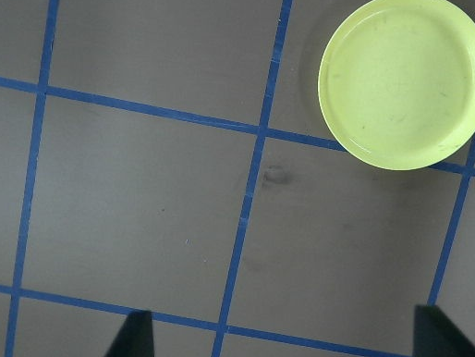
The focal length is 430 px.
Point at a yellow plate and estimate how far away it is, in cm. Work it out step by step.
Position in the image: (405, 80)
Edges: (342, 144), (468, 17)
Span in pixels = √((468 - 342)² + (144 - 17)²) = 179 px
Real span ≈ 18.3 cm
Depth = focal length × real span / span in pixels = 430 × 18.3 / 179 = 44.0 cm
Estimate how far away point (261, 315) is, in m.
0.508
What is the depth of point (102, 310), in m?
0.505
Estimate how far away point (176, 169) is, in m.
0.480
